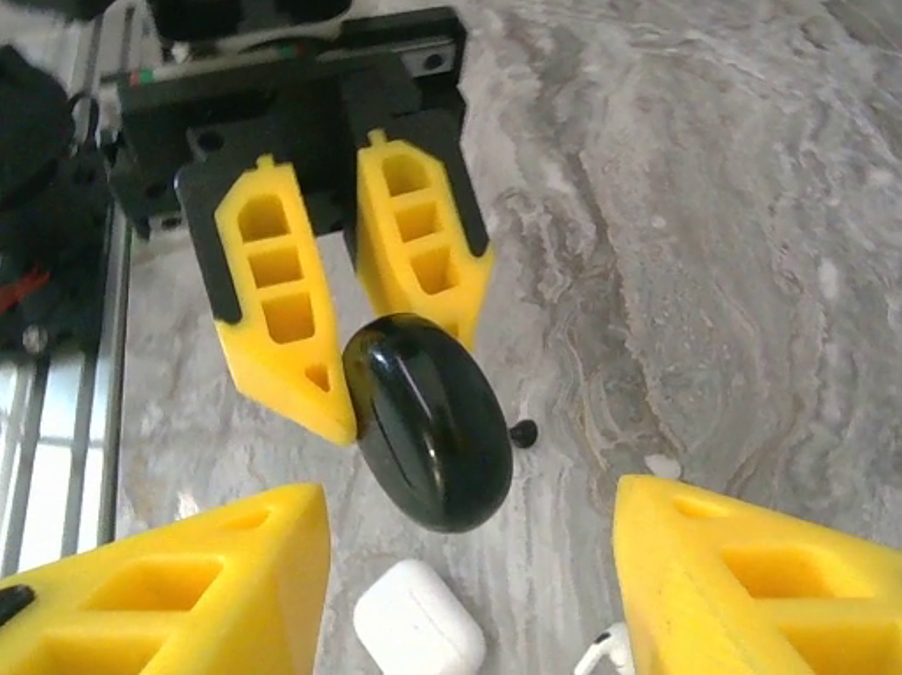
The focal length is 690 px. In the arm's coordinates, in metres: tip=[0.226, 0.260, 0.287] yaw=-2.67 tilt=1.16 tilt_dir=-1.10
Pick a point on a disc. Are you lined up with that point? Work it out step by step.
Disc: pixel (435, 426)
Going straight down, the gripper lands: below the image
Offset right in the image ≈ -0.007 m
Offset up in the image ≈ 0.028 m
Image right, in the arm's axes = (cos(yaw), sin(yaw)) = (cos(-2.67), sin(-2.67)) = (-0.891, -0.454)
Image up, in the arm's axes = (-sin(yaw), cos(yaw)) = (0.454, -0.891)
Move = offset right × image right + offset up × image up = -0.007 × (-0.891, -0.454) + 0.028 × (0.454, -0.891) = (0.019, -0.022) m
New position = tip + move = (0.226, 0.260) + (0.019, -0.022) = (0.245, 0.238) m
Length of the move = √(0.019² + (-0.022)²) = 0.029 m
Lined up (within 0.02 m)? 0.029 ≥ 0.02, so no
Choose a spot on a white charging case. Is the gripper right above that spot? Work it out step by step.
White charging case: pixel (419, 623)
Going straight down, the gripper lands: below the image
Offset right in the image ≈ -0.027 m
Offset up in the image ≈ 0.043 m
Image right, in the arm's axes = (cos(yaw), sin(yaw)) = (cos(-2.67), sin(-2.67)) = (-0.891, -0.454)
Image up, in the arm's axes = (-sin(yaw), cos(yaw)) = (0.454, -0.891)
Move = offset right × image right + offset up × image up = -0.027 × (-0.891, -0.454) + 0.043 × (0.454, -0.891) = (0.044, -0.026) m
New position = tip + move = (0.226, 0.260) + (0.044, -0.026) = (0.270, 0.234) m
Length of the move = √(0.044² + (-0.026)²) = 0.051 m
Lined up (within 0.02 m)? 0.051 ≥ 0.02, so no
